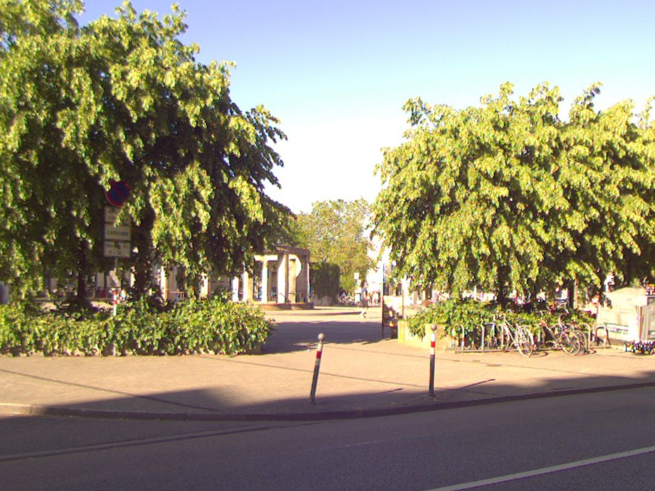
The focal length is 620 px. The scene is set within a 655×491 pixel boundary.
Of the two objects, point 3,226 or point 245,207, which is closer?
point 3,226

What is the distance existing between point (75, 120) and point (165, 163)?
6.96 ft

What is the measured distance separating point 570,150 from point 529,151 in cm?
114

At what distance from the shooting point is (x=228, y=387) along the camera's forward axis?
368 inches

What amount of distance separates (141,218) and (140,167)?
1726mm

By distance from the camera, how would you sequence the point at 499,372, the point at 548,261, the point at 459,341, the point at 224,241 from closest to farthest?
the point at 499,372, the point at 224,241, the point at 459,341, the point at 548,261

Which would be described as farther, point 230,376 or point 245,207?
point 245,207

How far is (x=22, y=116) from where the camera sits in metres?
12.4

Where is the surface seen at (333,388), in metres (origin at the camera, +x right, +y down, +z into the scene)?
(0.10, 2.13, 9.58)

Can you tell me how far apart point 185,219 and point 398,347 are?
5885 mm

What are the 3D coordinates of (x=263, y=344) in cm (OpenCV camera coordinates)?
(-159, 236, 1547)

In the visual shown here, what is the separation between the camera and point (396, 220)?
1685cm

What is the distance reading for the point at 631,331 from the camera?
1663 centimetres

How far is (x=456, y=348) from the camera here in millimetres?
15093

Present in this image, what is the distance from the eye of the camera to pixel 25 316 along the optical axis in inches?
522

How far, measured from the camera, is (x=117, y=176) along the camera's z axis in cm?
1381

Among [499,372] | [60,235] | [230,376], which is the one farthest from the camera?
[60,235]

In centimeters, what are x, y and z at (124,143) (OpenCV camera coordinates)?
(-401, -192, 1263)

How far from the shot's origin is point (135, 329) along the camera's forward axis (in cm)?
1356

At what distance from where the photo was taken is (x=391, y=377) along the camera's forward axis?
35.7 feet

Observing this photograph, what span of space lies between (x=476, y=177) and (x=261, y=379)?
8251mm

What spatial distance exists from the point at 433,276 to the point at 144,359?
7735 mm

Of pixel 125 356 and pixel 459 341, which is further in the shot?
pixel 459 341
